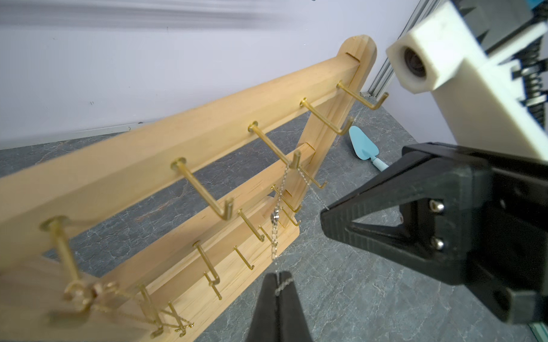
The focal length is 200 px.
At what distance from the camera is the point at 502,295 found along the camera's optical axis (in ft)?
0.275

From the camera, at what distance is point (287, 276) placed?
0.089 metres

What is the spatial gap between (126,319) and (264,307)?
4.43 inches

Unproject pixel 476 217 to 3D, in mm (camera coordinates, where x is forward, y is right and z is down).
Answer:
(92, 91, 20)

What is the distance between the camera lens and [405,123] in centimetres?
63.5

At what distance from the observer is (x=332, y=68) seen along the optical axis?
5.32 inches

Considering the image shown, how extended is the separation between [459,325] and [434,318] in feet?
0.139

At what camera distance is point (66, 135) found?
37.7 cm

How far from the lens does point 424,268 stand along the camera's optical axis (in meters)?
0.107

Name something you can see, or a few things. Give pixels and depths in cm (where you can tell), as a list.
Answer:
- jewelry display stand (168,141): 7.8 cm
- gold hook (295,162)
- necklace (275,223)

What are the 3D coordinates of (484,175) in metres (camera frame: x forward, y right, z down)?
(0.086, 0.089, 0.002)

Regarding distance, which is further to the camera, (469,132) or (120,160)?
(469,132)

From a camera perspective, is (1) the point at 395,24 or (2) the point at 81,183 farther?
(1) the point at 395,24

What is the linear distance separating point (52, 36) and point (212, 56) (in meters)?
0.237

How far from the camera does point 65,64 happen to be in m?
0.328

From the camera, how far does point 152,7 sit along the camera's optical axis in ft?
1.061

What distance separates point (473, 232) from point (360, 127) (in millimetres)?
524

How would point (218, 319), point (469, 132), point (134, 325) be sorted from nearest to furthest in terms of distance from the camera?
point (469, 132) → point (134, 325) → point (218, 319)
